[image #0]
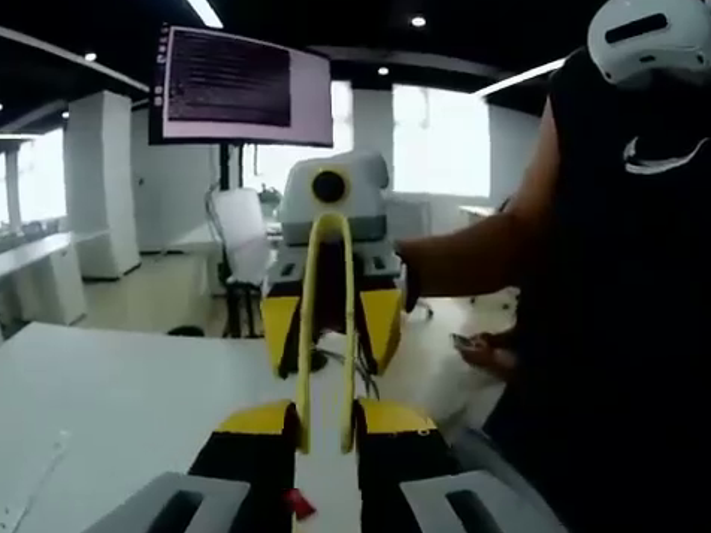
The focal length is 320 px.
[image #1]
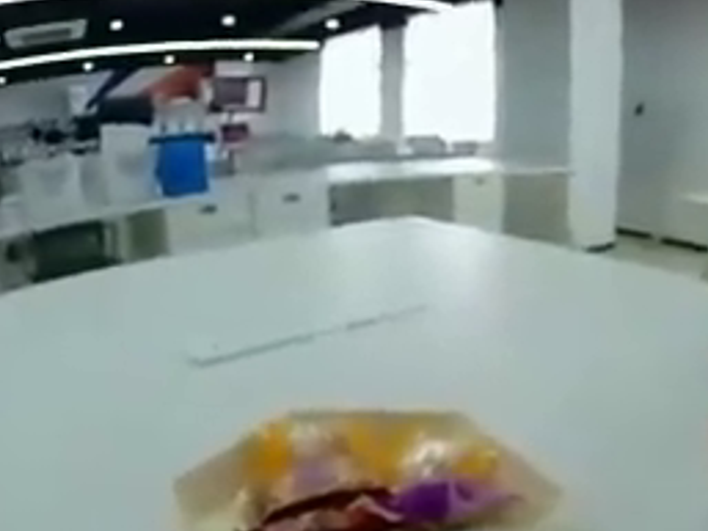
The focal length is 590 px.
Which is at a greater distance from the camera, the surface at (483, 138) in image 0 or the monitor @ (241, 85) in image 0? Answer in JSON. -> {"value": "surface at (483, 138) in image 0"}
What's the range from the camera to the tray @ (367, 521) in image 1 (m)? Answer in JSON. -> {"value_m": 0.29}
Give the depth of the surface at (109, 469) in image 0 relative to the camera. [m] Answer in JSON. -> {"value_m": 0.32}
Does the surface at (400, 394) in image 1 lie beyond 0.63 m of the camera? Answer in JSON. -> {"value": false}
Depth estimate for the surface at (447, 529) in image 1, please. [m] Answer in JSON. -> {"value_m": 0.28}
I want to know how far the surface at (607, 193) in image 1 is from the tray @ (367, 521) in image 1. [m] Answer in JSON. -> {"value_m": 4.74}
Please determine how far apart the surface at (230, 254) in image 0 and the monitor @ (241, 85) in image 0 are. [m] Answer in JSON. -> {"value_m": 0.48}
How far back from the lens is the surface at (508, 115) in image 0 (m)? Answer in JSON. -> {"value_m": 4.37}
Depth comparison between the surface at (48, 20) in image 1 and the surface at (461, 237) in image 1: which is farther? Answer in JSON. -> {"value": "surface at (48, 20) in image 1"}
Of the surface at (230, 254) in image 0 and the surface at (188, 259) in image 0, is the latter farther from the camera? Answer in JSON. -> {"value": true}
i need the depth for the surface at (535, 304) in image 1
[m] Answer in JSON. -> {"value_m": 0.73}
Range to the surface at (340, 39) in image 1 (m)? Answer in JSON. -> {"value_m": 5.92}
